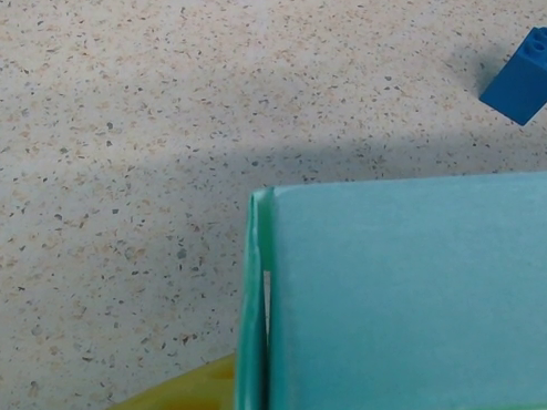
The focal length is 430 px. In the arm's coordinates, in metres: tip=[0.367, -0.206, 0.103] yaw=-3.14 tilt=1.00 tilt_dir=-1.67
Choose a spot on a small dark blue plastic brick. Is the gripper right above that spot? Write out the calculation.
Small dark blue plastic brick: at (542, 63)
Where the gripper would land: (273, 376)
Error right in the image: about 0.155 m
Error up in the image: about 0.178 m
Image right, in the arm's axes = (cos(yaw), sin(yaw)) = (cos(-3.14), sin(-3.14)) = (-1.000, -0.002)
Image up, in the arm's axes = (-sin(yaw), cos(yaw)) = (0.002, -1.000)
Move = error right * image right + error up * image up = 0.155 * (-1.000, -0.002) + 0.178 * (0.002, -1.000) = (-0.155, -0.178) m
Goal = tip + move = (0.367, -0.206) + (-0.155, -0.178) = (0.212, -0.384) m
Length of the move = sqrt((-0.155)^2 + (-0.178)^2) = 0.236 m
Lined up (within 0.02 m)? 0.236 >= 0.02, so no
